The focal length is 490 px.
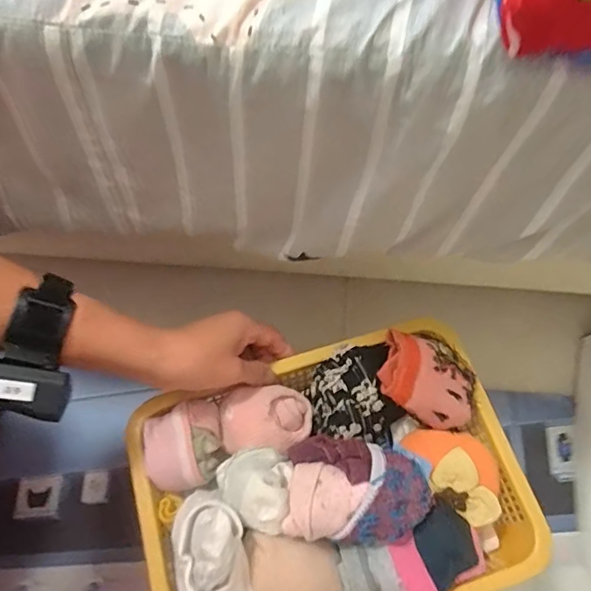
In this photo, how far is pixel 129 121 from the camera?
31.1 cm

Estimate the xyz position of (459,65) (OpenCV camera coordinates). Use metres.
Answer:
(0.085, -0.118, 0.256)

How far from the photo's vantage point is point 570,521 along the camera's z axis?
54.3cm

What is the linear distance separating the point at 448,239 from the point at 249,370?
0.632 ft

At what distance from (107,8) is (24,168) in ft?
0.514

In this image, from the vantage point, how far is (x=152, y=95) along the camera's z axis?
290 millimetres

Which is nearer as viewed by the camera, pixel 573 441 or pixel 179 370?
pixel 179 370

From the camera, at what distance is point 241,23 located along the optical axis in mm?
263

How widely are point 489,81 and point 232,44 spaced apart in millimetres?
135

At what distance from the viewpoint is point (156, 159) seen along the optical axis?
13.52 inches

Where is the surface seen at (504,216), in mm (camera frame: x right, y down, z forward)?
(146, -55, 343)

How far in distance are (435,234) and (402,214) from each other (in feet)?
0.157

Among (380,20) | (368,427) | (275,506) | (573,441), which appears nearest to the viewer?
(380,20)

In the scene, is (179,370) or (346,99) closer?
(346,99)

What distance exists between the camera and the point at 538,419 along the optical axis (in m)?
0.592

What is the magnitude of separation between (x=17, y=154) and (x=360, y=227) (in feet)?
0.811

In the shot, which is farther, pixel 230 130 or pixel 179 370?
pixel 179 370

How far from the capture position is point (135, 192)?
379 mm

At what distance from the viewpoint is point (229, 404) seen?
419 mm

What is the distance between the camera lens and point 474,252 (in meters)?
0.389

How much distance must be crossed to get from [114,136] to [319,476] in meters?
0.281

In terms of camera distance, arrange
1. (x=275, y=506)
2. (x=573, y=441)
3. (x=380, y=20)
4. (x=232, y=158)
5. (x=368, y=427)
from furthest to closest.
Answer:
1. (x=573, y=441)
2. (x=368, y=427)
3. (x=275, y=506)
4. (x=232, y=158)
5. (x=380, y=20)

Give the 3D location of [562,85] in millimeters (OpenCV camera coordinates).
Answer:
(140, -109, 258)
